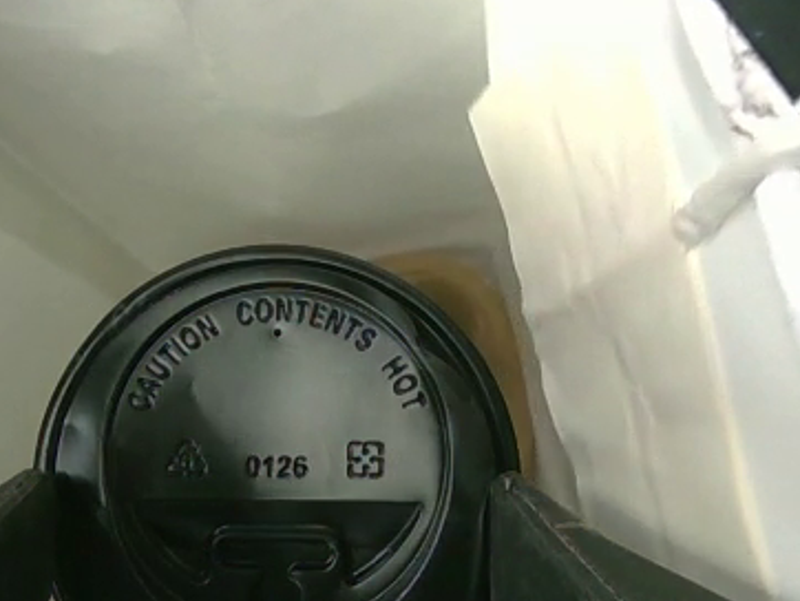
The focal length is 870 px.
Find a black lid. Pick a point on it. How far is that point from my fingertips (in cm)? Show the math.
Where the fingertips would meet: pixel (273, 497), depth ≈ 14.9 cm
Black lid: pixel (277, 438), depth ≈ 14.7 cm
Forward = object depth − fingertip depth = 14.7 − 14.9 = -0.2 cm
Right of the fingertips ≈ 0.1 cm
Down from the fingertips ≈ -1.0 cm
Distance = √(forward² + right² + down²) = √((-0.2)² + 0.1² + (-1.0)²) = 1.0 cm
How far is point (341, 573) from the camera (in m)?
0.14
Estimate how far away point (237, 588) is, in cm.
14.3
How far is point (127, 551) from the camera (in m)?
0.14
